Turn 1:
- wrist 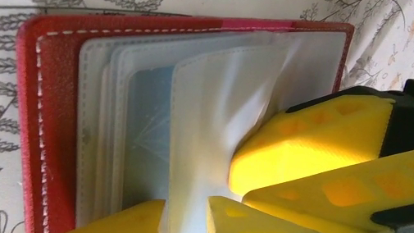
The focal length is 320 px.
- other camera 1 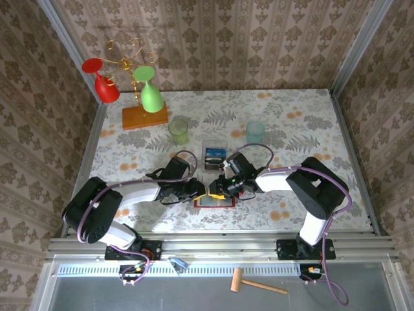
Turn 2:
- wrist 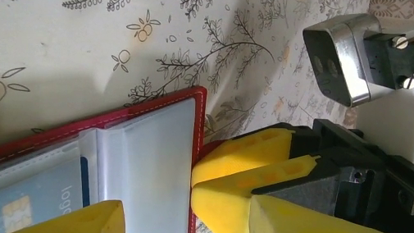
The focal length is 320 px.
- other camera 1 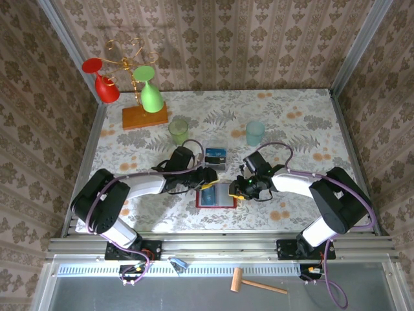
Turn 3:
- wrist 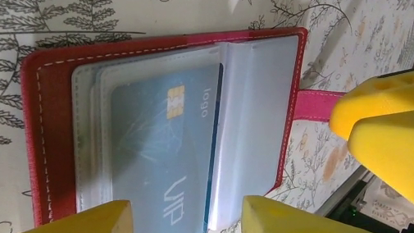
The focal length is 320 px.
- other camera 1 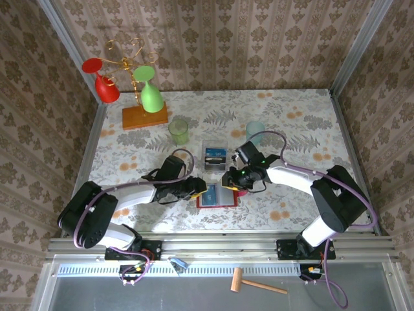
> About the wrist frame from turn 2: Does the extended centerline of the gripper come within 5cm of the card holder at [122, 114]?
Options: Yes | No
Yes
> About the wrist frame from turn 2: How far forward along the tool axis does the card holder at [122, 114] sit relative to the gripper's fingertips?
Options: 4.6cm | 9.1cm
4.6cm
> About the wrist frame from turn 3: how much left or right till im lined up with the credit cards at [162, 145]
0.8cm to the left
